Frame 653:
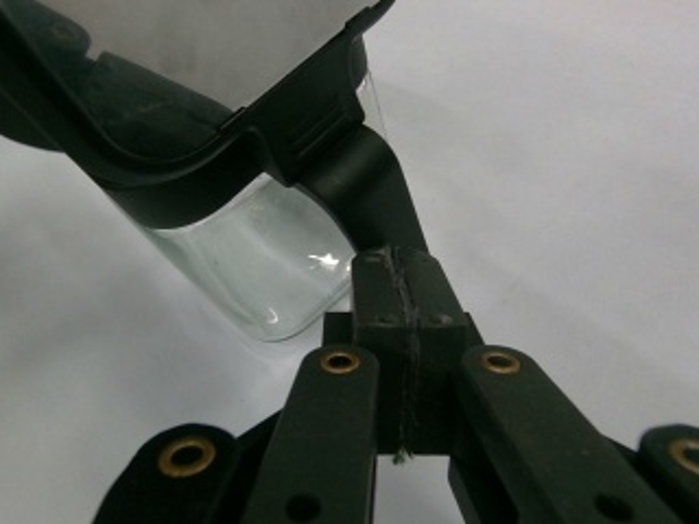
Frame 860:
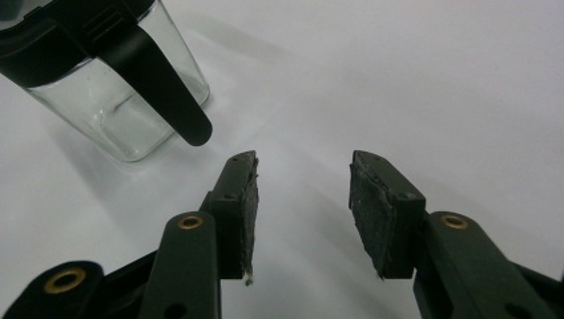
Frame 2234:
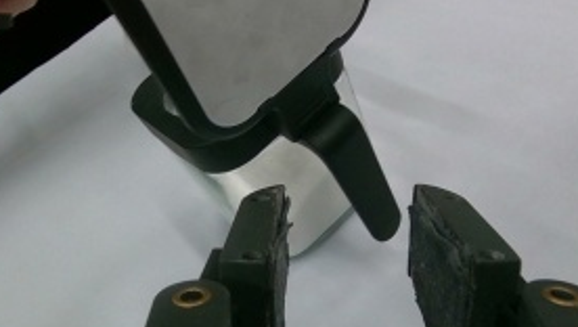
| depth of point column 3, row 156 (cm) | 39.2 |
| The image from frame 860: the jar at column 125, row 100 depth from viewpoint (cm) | 13.7 |
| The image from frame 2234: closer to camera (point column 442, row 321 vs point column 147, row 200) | point column 442, row 321 |
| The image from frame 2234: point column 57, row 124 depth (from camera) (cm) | 39.3 |
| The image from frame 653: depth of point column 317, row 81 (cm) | 8.2 |
